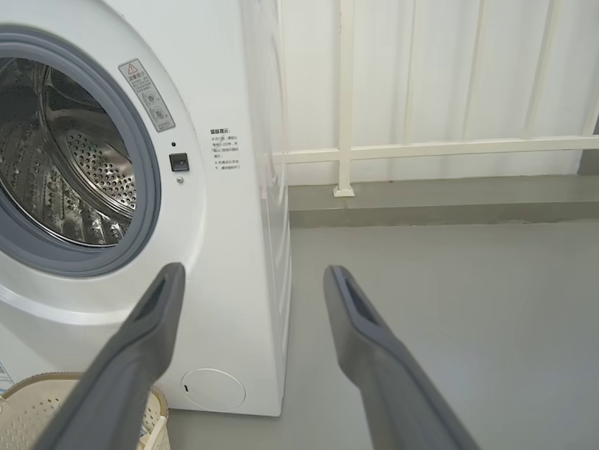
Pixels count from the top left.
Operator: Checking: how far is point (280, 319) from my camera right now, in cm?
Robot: Around 59.1 cm.
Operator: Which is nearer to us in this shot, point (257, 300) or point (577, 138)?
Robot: Point (257, 300), I think.
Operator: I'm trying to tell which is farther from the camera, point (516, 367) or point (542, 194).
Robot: Point (542, 194) is the farther one.
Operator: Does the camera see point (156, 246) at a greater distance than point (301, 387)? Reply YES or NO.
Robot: NO.
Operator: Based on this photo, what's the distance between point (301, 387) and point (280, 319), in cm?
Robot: 15.3 cm or so.
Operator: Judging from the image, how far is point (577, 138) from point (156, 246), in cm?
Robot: My estimate is 129.1 cm.
